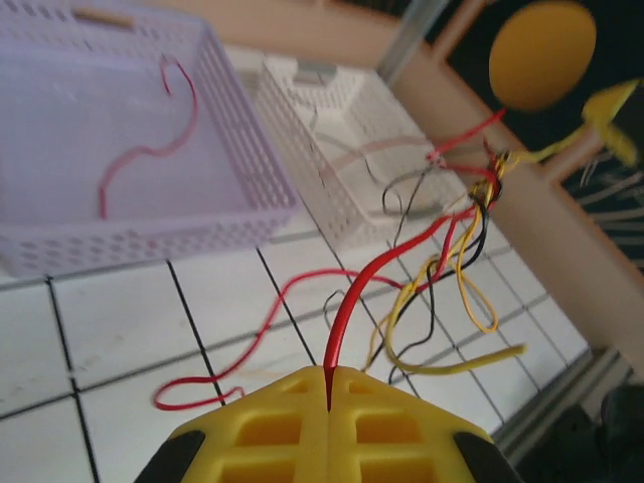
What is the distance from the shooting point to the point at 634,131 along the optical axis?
299 mm

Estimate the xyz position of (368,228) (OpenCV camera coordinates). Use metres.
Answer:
(0.057, -0.017, 0.467)

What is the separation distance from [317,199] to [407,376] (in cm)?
23.5

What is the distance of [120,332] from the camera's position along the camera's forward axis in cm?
33.1

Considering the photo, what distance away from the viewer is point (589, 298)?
0.696 metres

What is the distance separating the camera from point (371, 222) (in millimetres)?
441

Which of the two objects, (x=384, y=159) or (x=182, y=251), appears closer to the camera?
(x=182, y=251)

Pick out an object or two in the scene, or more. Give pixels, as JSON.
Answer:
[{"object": "red cable", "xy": [352, 303]}]

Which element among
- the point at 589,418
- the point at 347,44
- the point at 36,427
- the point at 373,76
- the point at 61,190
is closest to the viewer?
the point at 36,427

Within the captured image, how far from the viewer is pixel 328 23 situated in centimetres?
76.0

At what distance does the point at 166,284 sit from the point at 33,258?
0.356 feet

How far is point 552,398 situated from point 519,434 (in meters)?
0.101

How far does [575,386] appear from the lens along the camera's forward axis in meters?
0.567

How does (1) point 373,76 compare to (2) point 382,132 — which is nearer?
(2) point 382,132

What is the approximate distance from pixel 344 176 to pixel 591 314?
1.659ft

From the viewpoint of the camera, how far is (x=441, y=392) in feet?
1.471

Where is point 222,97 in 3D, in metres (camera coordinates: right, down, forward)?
(-0.125, -0.188, 0.509)

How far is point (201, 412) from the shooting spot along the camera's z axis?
324mm
